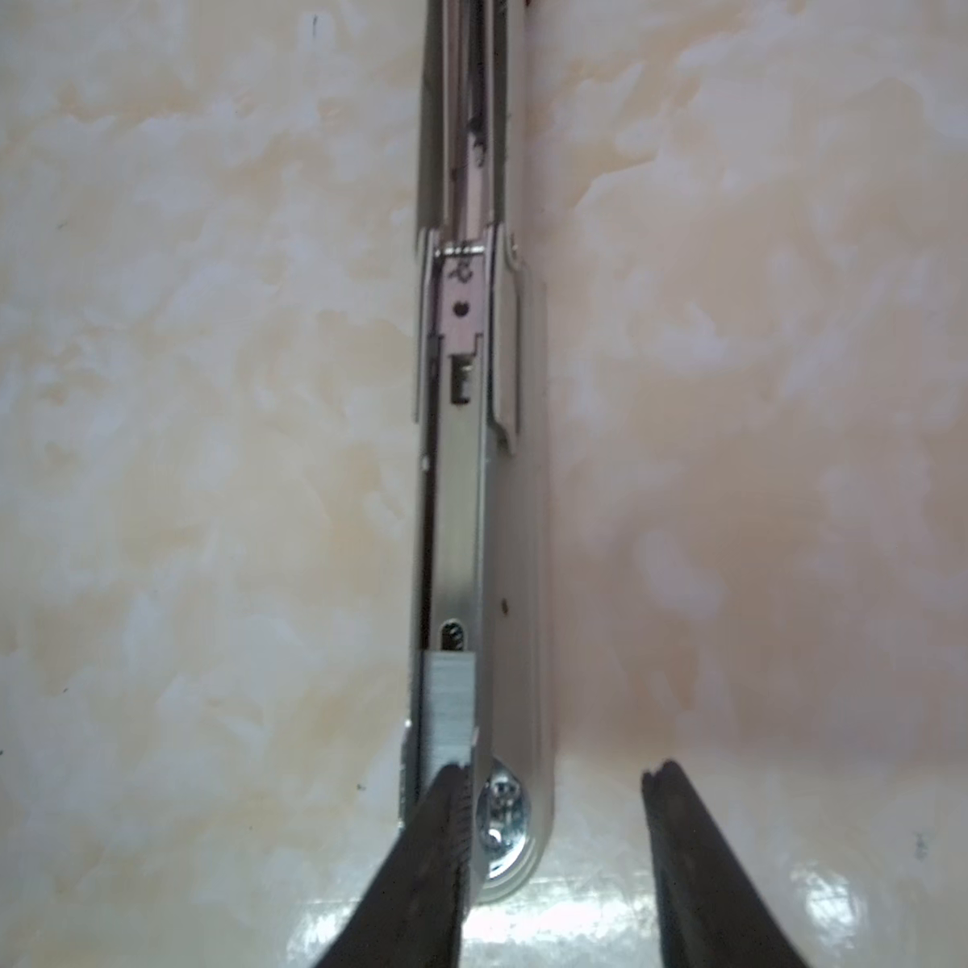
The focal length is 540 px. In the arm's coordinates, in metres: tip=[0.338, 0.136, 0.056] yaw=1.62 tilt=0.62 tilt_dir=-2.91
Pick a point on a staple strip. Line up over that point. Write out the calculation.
Staple strip: at (448, 704)
Spot straight below the gripper: (572, 721)
Gap right in the picture: about -0.024 m
Gap up in the picture: about 0.009 m
Picture right, in the arm's axes = (cos(yaw), sin(yaw)) = (cos(1.62), sin(1.62)) = (-0.049, 0.999)
Picture up, in the arm's axes = (-sin(yaw), cos(yaw)) = (-0.999, -0.049)
Move = gap right * picture right + gap up * picture up = -0.024 * (-0.049, 0.999) + 0.009 * (-0.999, -0.049) = (-0.008, -0.024) m
Target = tip + move = (0.338, 0.136) + (-0.008, -0.024) = (0.330, 0.112) m
Length of the move = sqrt((-0.008)^2 + (-0.024)^2) = 0.025 m
Lined up before the move (within 0.02 m)? 0.025 >= 0.02, so no
